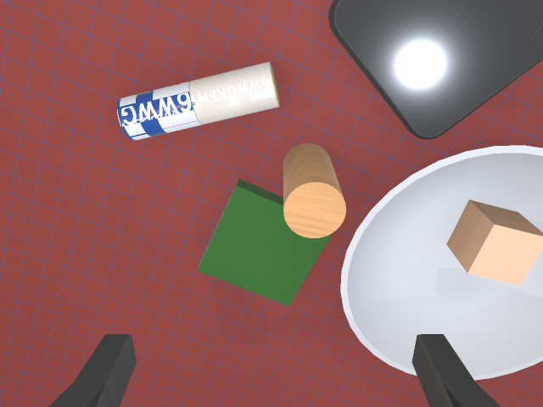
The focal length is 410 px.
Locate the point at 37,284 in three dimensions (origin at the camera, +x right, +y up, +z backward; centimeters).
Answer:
(-12.8, -4.4, -22.3)

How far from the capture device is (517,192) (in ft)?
0.616

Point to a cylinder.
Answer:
(311, 192)

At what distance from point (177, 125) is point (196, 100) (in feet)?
0.047

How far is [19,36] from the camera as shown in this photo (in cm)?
17.1

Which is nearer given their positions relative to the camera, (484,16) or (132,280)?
(484,16)

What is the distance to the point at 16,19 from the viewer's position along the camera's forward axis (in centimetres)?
16.8

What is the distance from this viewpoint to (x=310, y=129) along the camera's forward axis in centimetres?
18.4

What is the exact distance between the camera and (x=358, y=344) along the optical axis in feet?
0.774

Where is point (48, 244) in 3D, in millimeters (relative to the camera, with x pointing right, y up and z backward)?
(-116, -21, -213)

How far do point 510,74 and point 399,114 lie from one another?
1.78 inches

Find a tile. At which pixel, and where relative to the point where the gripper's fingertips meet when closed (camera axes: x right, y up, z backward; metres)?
(260, 246), offset (-0.006, 0.029, -0.058)

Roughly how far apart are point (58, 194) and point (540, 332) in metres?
0.248

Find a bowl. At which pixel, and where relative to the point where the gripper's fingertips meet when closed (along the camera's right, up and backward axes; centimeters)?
[426,277], offset (7.9, 1.2, -7.0)

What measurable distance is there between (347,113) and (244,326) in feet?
0.428

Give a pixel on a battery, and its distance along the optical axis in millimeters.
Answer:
(198, 102), 162 millimeters

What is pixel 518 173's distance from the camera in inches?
6.98

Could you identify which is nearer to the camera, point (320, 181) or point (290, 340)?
point (320, 181)

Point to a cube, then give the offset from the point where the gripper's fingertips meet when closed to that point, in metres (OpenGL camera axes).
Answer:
[495,242], offset (0.094, 0.033, -0.032)

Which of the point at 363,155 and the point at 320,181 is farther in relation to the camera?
the point at 363,155

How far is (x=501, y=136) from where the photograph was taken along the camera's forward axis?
0.184 metres

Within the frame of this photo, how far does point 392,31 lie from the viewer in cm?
15.9
